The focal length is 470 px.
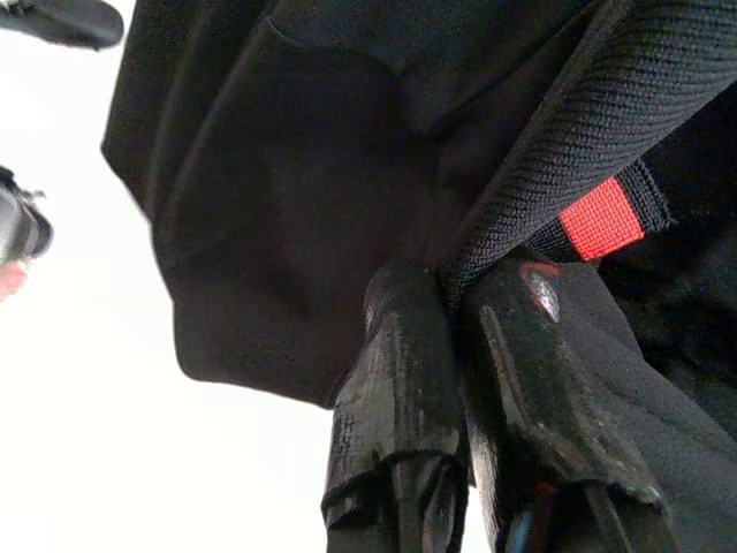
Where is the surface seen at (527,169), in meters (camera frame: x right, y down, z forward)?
(0.023, -0.015, 0.068)

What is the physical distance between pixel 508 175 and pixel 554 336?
25 millimetres

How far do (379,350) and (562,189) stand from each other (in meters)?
0.035

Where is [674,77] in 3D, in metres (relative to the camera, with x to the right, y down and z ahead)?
(0.039, -0.024, 0.058)

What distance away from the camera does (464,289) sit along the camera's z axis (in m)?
0.075

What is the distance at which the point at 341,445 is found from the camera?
5.8 cm

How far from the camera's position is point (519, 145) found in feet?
0.227

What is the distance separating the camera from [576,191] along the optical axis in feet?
0.225

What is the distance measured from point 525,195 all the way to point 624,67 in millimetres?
20

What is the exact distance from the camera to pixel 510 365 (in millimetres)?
60

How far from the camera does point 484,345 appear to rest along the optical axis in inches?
2.57

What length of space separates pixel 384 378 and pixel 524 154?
38 millimetres

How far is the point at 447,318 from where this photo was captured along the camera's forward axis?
0.251 feet

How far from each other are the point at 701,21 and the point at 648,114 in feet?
0.037

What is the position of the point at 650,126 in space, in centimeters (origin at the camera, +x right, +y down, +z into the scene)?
(3.7, -1.9, 6.1)

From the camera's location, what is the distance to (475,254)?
75mm

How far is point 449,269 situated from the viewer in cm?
7.7
